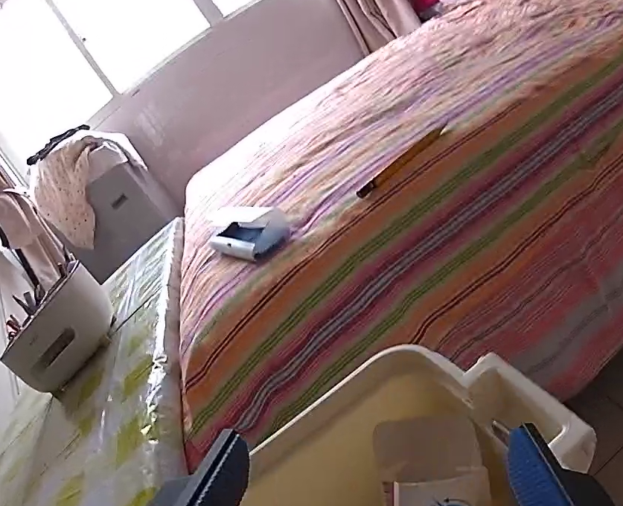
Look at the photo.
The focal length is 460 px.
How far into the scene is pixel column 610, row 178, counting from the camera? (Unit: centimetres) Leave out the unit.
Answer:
45.1
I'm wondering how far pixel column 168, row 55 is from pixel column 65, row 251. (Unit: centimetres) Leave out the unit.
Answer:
137.6
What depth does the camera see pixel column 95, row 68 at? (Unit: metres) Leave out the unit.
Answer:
2.477
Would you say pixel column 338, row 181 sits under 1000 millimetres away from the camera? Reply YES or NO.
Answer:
YES.
